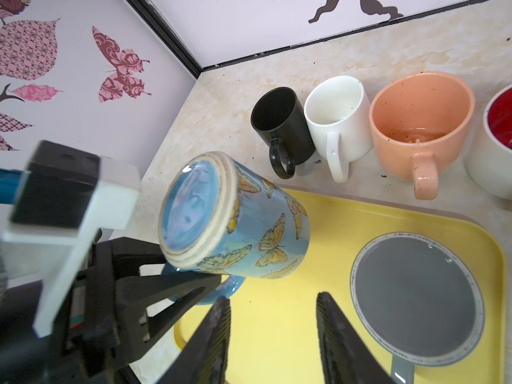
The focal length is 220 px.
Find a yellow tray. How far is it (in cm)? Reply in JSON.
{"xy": [273, 354], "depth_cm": 27.3}
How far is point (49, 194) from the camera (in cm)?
9.6
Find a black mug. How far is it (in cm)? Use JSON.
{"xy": [277, 115], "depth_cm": 37.2}
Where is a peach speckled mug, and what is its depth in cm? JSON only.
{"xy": [420, 115], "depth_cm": 26.9}
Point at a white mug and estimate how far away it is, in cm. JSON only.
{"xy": [337, 104], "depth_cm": 32.8}
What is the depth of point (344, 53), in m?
0.442
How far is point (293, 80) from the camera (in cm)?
48.6
